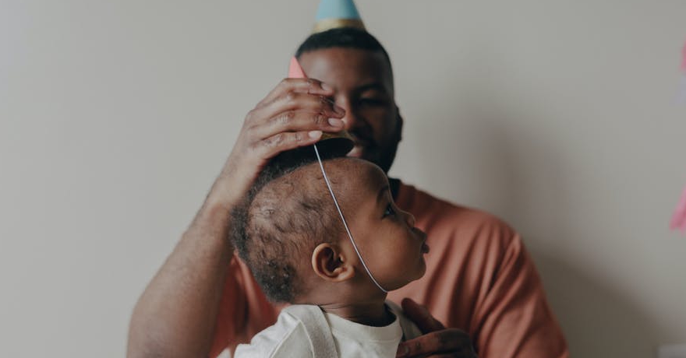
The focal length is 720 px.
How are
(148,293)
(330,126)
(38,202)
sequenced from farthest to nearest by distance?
(38,202) > (148,293) > (330,126)

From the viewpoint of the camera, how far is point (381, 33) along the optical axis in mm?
1375

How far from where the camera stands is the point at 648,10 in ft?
4.52

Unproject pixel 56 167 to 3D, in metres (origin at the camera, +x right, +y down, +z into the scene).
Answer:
(-0.53, -0.02, 1.32)

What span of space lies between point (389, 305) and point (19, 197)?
2.47 feet

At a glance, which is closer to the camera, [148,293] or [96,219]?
[148,293]

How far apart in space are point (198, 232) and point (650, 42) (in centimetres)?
93

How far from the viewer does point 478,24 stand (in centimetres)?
138

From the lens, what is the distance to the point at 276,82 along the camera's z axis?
1350 mm

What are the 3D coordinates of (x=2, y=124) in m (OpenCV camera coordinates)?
(-0.62, -0.10, 1.31)

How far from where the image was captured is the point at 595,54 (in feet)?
4.52

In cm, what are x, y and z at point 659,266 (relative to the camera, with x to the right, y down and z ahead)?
(61, 17, 139)

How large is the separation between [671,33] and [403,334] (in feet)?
2.83

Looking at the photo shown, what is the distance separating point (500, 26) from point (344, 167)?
2.16 feet

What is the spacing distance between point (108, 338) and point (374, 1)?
81 centimetres

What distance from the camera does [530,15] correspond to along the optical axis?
1.38 metres

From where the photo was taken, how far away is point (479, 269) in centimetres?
122

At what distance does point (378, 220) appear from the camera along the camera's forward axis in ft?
2.80

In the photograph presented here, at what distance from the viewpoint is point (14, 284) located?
4.32ft

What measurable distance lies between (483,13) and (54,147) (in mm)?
842

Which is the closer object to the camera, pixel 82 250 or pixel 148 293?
pixel 148 293

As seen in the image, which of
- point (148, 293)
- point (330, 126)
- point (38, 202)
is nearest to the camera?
point (330, 126)
